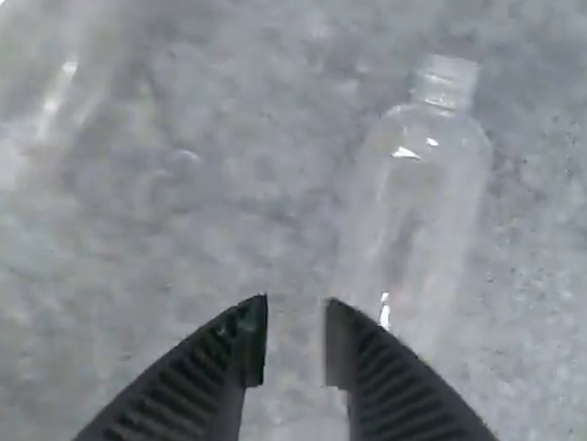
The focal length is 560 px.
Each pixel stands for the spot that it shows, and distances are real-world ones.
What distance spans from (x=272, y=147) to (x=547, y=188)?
0.10 metres

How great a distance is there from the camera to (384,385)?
10.4cm

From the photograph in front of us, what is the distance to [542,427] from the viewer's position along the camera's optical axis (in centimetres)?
23.4

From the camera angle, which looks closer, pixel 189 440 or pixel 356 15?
pixel 189 440

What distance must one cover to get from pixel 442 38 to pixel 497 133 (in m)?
0.04

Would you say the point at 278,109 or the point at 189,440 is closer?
the point at 189,440

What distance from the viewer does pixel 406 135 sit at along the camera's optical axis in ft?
0.65

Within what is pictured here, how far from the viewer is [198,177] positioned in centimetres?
19.4

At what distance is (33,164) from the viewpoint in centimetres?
18.8

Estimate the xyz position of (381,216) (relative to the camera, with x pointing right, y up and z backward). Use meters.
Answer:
(0.032, 0.002, -0.204)

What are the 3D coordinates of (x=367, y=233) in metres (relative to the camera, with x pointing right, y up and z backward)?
(0.027, -0.005, -0.205)

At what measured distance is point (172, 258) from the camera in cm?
19.9

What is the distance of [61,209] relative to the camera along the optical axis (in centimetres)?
19.2

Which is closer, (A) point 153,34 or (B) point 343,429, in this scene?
(A) point 153,34

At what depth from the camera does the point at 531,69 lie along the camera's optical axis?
19.8cm

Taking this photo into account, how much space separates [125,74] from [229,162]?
42mm

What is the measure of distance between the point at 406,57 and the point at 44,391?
0.17 metres

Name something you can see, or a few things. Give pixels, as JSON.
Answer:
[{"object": "clear bottle", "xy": [418, 202]}]
